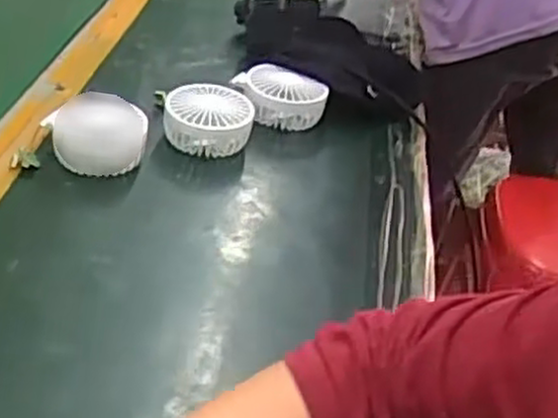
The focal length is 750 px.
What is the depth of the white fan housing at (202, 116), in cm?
76.8
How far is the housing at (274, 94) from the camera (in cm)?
81.4
